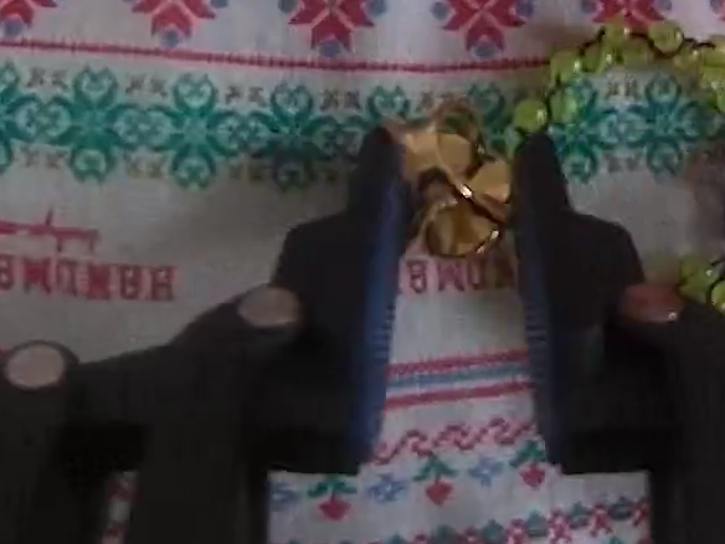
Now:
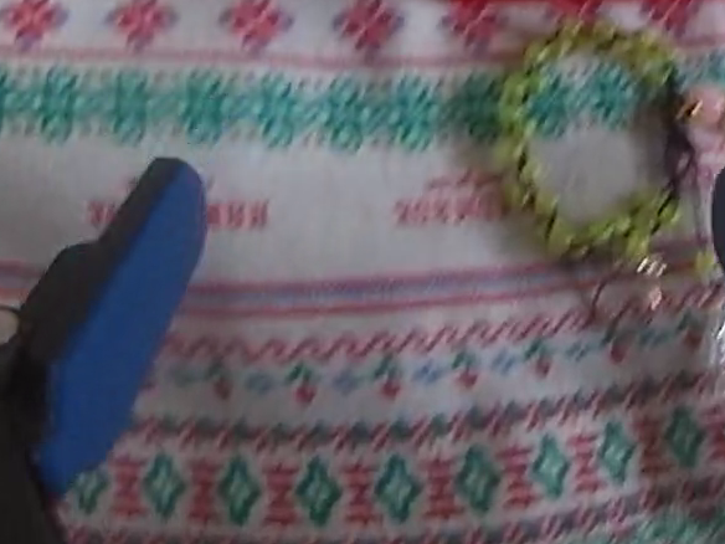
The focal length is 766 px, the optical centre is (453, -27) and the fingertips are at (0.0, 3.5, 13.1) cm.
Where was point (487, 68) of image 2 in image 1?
[495, 81]
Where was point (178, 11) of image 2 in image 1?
out of view
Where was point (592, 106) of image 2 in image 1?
[634, 140]
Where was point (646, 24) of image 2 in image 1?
[717, 27]
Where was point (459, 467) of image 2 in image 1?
out of view
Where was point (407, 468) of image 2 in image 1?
out of view
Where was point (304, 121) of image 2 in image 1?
[232, 148]
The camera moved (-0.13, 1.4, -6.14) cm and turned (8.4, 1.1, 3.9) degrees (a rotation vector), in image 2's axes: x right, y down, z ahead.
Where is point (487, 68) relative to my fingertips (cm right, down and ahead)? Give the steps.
In image 1: (495, 81)
Lens distortion: small
With the camera's turn undone = (495, 81) rotated by (-8.4, -1.1, -3.9) degrees = (493, 196)
Disparity in y = 196 - 68 = 128 px
Pixels from centre = 196 - (-27) = 223 px
Depth = (focal length * move down - pixels from centre * move ahead) / disparity = (766 * 1.4 - 223 * (-6.14)) / 128 = (1072.4 - (-1369.22)) / 128 = 2441.62 / 128 = 19.1 cm
Right of the camera = (x - centre x) * depth / focal length = (487 - 453) * 19.1 / 766 = 0.8 cm
Down from the camera = (y - centre y) * depth / focal length = (68 - (-27)) * 19.1 / 766 = 2.4 cm
From the fingertips = (right, down, depth) - fingertips = (0.8, 2.4, 19.1) - (0.0, 3.5, 13.1) = (0.8, -1.1, 6.0) cm
Between the fingers? no
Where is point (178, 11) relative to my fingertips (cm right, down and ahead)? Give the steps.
In image 1: out of view, so can't triangulate
Estimated depth: about 18.1 cm
Right of the camera: about -6.8 cm
Down from the camera: about 0.9 cm
From the fingertips = (right, down, depth) - fingertips = (-6.8, 0.9, 18.1) - (0.0, 3.5, 13.1) = (-6.8, -2.6, 5.0) cm
Between the fingers? no
